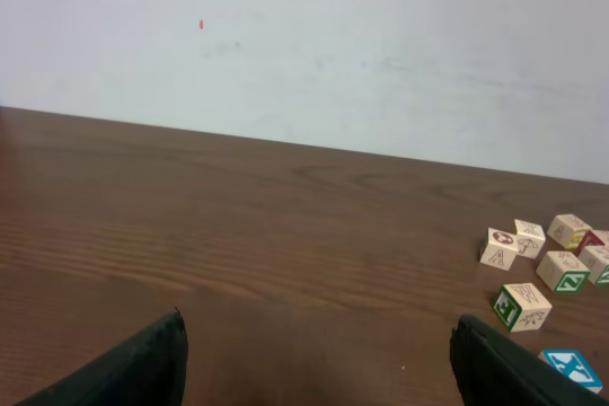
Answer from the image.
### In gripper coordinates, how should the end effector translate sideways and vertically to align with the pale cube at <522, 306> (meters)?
0.170 m right, then 0.139 m down

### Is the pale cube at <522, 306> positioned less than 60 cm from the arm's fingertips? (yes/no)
yes

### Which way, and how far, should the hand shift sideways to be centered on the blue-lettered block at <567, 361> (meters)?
0.180 m right

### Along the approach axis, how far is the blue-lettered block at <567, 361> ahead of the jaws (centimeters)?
11.5 cm

